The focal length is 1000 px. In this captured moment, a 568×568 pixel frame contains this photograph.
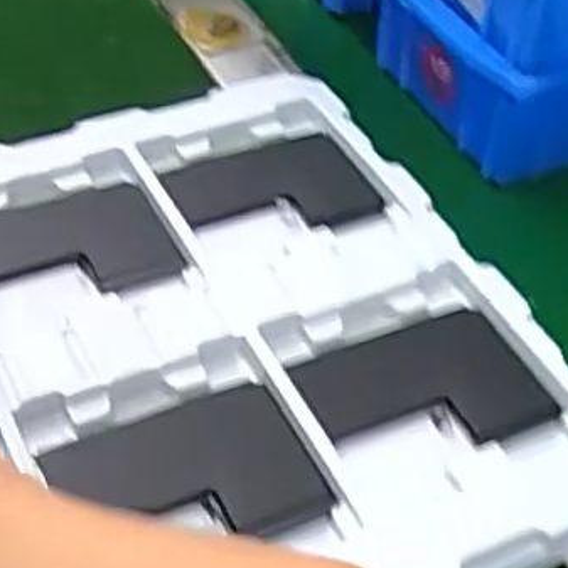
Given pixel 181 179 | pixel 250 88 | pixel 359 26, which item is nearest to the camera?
pixel 181 179

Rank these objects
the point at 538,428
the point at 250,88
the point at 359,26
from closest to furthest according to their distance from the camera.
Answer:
the point at 538,428 < the point at 250,88 < the point at 359,26

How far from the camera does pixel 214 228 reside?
17.83 inches

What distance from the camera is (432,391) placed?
1.290 feet

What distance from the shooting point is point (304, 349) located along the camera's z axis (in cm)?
40.2

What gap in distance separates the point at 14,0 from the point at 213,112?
197 millimetres

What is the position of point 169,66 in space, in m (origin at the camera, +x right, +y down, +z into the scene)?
(-0.071, -0.133, 0.626)

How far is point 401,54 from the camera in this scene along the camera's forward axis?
54.4 centimetres

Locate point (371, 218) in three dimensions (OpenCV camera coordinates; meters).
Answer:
(0.040, -0.030, 0.463)

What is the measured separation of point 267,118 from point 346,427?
0.19 m

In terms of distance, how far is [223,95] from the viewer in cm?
51.3

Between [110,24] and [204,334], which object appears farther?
[110,24]

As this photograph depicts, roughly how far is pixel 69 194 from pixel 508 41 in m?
0.21

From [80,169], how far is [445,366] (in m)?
0.19

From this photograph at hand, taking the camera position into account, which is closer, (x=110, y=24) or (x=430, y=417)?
(x=430, y=417)

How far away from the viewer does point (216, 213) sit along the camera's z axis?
462 mm

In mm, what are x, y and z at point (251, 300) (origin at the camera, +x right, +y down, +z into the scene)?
(-13, 7, 408)

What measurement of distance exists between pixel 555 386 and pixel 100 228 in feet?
0.68

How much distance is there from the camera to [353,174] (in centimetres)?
48.0

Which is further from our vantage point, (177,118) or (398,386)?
(177,118)

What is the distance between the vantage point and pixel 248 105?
1.678 feet

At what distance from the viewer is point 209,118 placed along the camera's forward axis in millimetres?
499

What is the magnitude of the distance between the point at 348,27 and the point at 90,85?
0.16 meters
